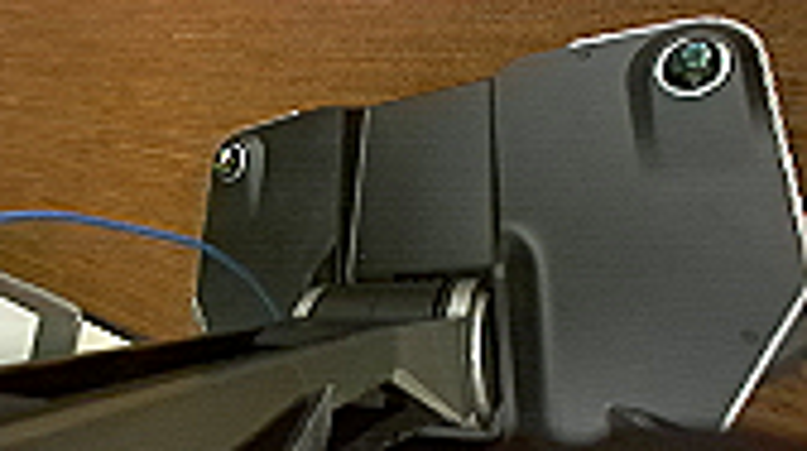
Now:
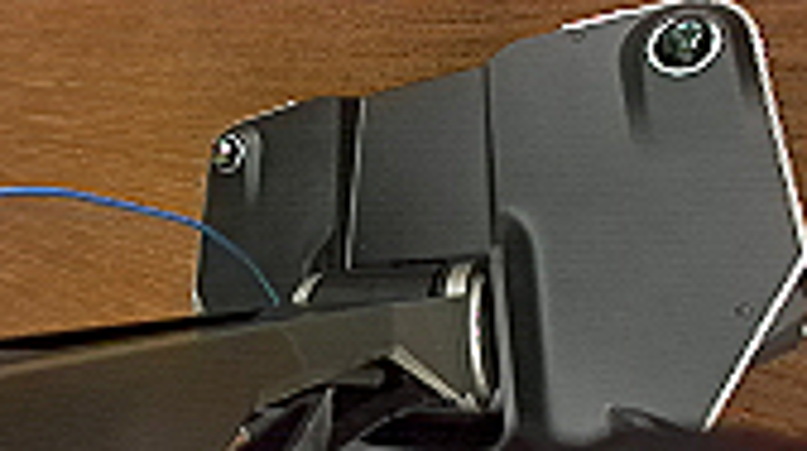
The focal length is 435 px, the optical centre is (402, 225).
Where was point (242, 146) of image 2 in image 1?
[243, 156]
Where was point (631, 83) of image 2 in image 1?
[639, 104]
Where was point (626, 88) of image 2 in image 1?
[634, 108]
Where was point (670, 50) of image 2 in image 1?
[679, 70]
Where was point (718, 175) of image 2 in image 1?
[725, 198]
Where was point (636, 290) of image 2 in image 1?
[641, 312]
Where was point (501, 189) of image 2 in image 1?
[506, 206]
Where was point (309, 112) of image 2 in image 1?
[313, 123]
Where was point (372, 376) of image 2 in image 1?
[376, 398]
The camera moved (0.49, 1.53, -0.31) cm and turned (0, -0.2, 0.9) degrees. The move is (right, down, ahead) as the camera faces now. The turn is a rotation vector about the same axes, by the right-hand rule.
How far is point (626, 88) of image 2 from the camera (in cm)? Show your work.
Same point in image 1: (634, 108)
Lens distortion: small
Without the rotation = (634, 108) rotated by (0, 0.2, -0.9) degrees = (634, 104)
Parallax in y = 104 - 88 = 16 px
Pixels from centre = 104 - 225 = -121 px
Depth = (focal length · move down - pixels from centre · move ahead) / parallax = (435 · 1.53 - (-121) · (-0.31)) / 16 = (665.55 - 37.51) / 16 = 628.04 / 16 = 39.3 cm
